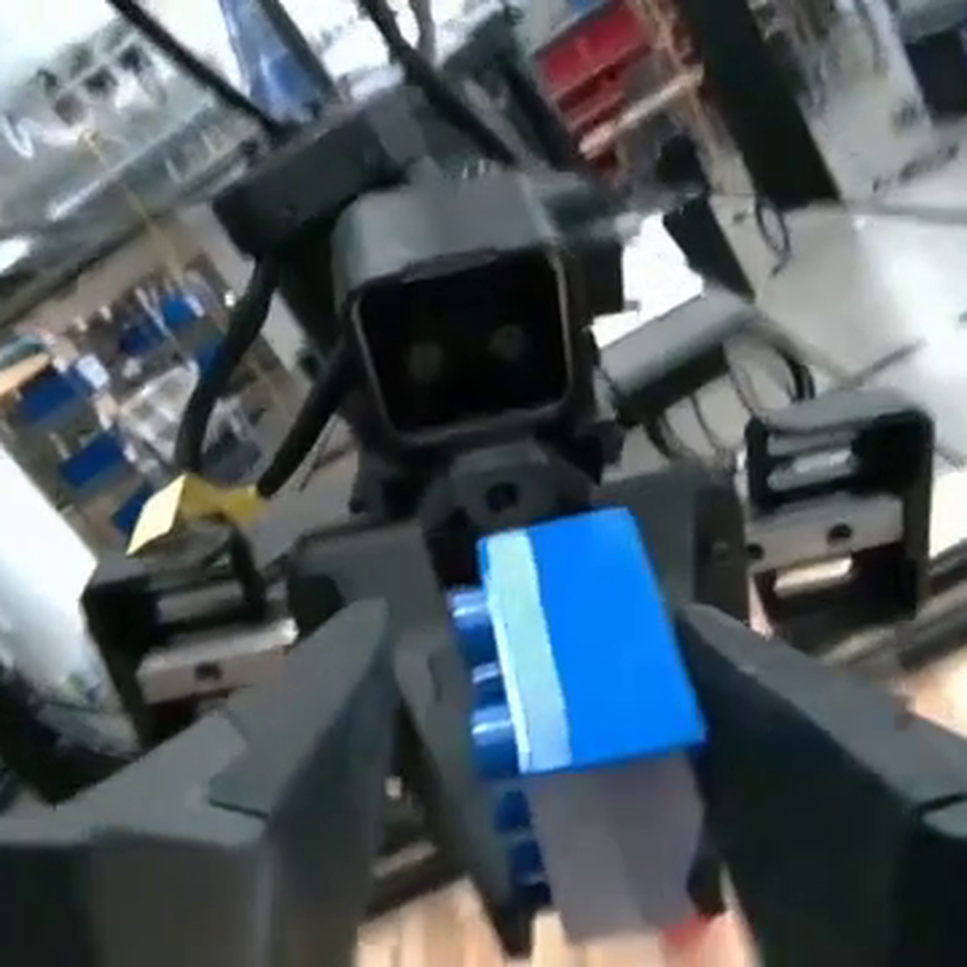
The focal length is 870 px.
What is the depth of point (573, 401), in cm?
19.5
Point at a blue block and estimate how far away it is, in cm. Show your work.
Pixel: (589, 656)
Opposite edges: (500, 661), (671, 623)
Size in the image = √((671 − 500)² + (661 − 623)²) = 175 px
Real size ≈ 2.0 cm
Distance = focal length × real size ÷ size in the image = 870 × 2.0 ÷ 175 = 9.9 cm
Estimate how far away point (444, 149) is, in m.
0.24
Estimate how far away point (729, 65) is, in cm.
374.6
